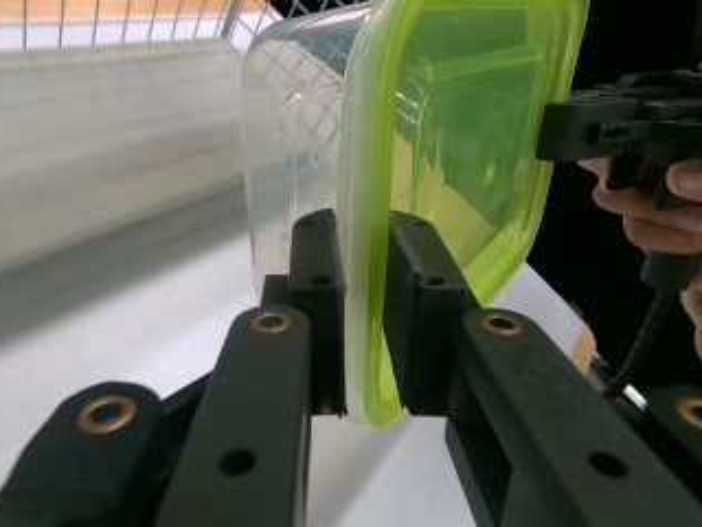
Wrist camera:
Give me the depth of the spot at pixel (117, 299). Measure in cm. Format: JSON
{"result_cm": 26.3}
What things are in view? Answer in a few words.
Clear container, green lid, black grippers, wire mesh, a hand.
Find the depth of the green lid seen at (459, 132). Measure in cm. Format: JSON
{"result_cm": 18.8}
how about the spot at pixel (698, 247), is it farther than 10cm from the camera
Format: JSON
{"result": true}
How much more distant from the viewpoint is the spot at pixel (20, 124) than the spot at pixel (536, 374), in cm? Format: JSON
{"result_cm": 22.0}
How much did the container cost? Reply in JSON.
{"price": null, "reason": "can't tell from the photo"}
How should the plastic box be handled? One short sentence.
Grip it gently but firmly so the thin plastic sides don't get crushed.
